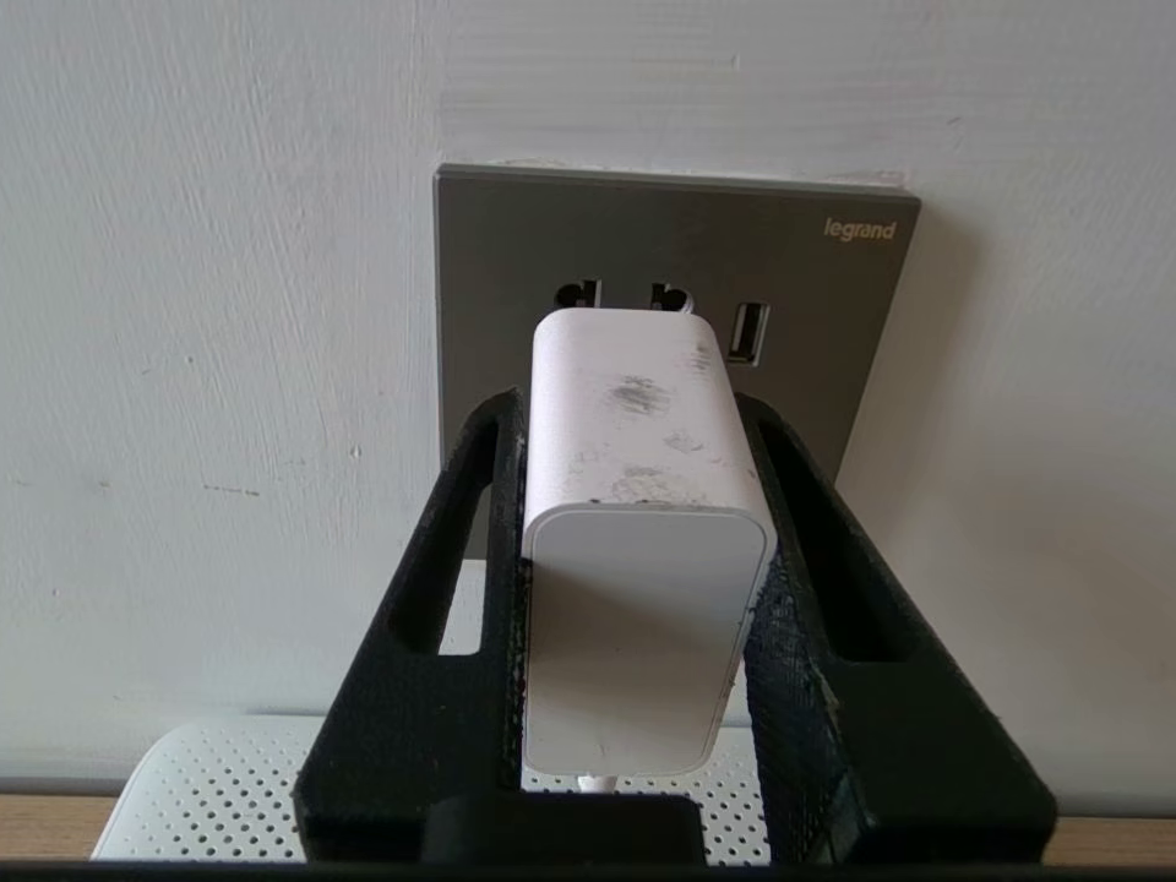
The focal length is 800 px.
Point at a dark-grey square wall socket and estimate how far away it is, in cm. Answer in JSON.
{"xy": [774, 255], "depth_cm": 13.9}
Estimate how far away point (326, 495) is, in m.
0.181
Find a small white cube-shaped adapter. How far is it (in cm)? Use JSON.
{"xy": [648, 537], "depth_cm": 8.3}
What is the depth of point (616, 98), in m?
0.132
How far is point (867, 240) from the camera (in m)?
0.138
